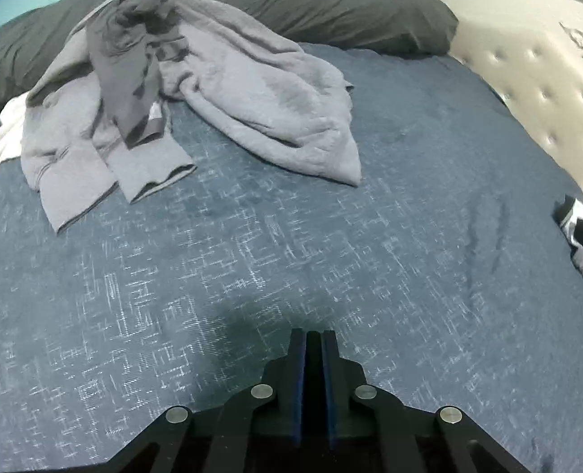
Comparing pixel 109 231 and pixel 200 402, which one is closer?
pixel 200 402

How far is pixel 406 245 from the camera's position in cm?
25.0

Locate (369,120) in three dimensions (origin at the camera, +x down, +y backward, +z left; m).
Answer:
(-0.168, -0.363, -0.108)

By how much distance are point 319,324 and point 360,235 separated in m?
0.094

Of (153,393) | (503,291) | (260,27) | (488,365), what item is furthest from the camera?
(260,27)

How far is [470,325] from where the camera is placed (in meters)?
0.211

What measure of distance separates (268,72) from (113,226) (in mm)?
299

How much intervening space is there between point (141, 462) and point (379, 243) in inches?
9.37

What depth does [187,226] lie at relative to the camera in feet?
0.711

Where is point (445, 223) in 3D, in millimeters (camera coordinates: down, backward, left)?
(-18, -279, -173)

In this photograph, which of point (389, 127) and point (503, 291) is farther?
point (389, 127)

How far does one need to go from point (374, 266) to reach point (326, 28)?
0.532 metres

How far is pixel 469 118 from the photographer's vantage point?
18.71 inches

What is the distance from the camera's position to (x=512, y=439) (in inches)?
5.79

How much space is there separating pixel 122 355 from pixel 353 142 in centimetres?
30.2

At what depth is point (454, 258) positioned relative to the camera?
253 millimetres

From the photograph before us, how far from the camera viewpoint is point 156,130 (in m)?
0.253

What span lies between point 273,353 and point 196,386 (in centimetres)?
5.7

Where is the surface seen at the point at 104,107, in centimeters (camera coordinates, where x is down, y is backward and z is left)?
(-14.4, -22.5, 20.3)

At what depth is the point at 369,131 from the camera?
0.346 m

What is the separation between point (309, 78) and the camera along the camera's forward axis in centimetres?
34.5

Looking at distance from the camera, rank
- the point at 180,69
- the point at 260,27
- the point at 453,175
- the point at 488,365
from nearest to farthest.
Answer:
1. the point at 488,365
2. the point at 180,69
3. the point at 453,175
4. the point at 260,27

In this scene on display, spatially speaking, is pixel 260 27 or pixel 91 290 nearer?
pixel 91 290
